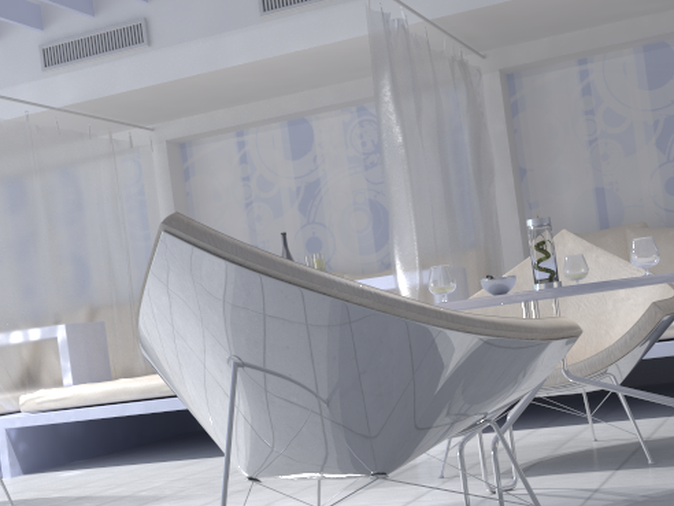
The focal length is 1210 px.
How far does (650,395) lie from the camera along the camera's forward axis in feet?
9.82

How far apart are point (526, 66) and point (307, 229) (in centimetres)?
168

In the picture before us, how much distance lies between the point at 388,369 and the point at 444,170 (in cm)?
372

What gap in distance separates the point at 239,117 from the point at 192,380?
17.6 ft

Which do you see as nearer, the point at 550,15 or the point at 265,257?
the point at 265,257

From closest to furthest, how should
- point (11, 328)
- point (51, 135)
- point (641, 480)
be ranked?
point (641, 480)
point (11, 328)
point (51, 135)

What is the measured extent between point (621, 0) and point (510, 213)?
133cm

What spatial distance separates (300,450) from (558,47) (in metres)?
5.03

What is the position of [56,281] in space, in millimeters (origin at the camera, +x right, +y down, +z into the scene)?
(-1547, 158, 6640)

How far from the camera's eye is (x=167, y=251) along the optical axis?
88.6 inches

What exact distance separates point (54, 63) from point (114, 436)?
2.17 m

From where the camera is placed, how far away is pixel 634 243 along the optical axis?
289 centimetres

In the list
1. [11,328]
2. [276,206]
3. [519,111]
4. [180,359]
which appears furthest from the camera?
[276,206]

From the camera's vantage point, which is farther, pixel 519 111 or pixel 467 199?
pixel 519 111

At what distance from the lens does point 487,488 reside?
11.0 ft

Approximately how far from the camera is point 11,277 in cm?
624

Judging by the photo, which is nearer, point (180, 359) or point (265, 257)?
point (265, 257)

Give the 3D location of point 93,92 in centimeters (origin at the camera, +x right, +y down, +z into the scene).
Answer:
(-138, -91, 691)

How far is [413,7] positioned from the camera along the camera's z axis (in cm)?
625

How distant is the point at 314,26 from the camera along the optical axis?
6435mm

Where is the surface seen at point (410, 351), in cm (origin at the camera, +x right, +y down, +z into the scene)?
(13, 18, 221)

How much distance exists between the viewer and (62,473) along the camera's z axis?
5.75 metres

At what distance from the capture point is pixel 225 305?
2.26 metres
